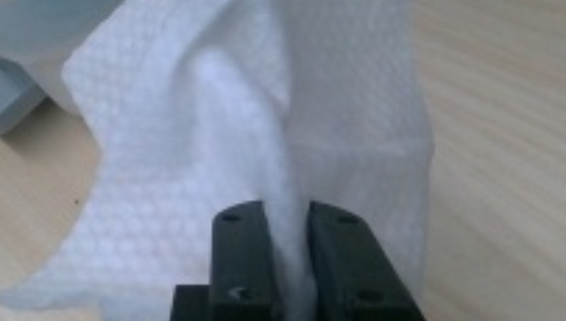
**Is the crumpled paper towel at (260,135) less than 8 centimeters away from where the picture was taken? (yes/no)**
no

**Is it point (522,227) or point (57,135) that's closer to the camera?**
It looks like point (522,227) is nearer.

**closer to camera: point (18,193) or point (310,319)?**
That's point (310,319).

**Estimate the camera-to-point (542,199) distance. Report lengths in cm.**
22.8 centimeters, roughly.

